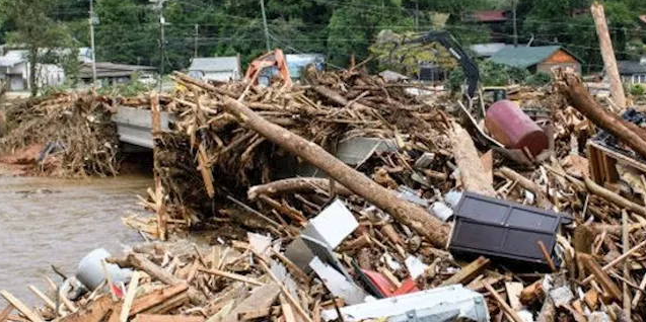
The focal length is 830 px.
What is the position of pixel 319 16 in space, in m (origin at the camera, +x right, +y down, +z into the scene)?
(-0.21, -11.72, 66.86)

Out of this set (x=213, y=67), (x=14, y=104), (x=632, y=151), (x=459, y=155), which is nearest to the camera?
(x=632, y=151)

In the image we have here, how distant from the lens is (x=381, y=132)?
1350 cm

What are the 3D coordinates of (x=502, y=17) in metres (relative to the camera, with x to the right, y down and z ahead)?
(14.90, -11.92, 66.91)

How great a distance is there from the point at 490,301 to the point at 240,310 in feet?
6.66

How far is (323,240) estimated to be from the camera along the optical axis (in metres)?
8.30

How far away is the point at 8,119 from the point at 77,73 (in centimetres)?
1440

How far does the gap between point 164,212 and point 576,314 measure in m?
10.4

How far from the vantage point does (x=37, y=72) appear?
156 feet

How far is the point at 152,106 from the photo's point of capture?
53.2 ft

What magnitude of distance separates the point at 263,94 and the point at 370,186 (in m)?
5.82

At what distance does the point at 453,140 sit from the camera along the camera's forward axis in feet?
38.0

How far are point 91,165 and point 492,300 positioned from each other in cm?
2328

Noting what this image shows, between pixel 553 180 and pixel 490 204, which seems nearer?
pixel 490 204

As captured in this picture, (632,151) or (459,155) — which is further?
(459,155)

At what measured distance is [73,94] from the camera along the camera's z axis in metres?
32.0

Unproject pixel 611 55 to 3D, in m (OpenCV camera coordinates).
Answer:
(4.49, -1.65, 12.40)

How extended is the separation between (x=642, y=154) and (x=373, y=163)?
4705 millimetres

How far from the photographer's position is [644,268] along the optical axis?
21.9ft

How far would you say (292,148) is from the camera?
12.3 m

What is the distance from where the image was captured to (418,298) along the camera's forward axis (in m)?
5.96

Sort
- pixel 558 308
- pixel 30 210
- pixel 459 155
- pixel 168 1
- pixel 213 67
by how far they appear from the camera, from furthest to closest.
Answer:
pixel 168 1 → pixel 213 67 → pixel 30 210 → pixel 459 155 → pixel 558 308

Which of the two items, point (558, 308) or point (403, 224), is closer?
point (558, 308)
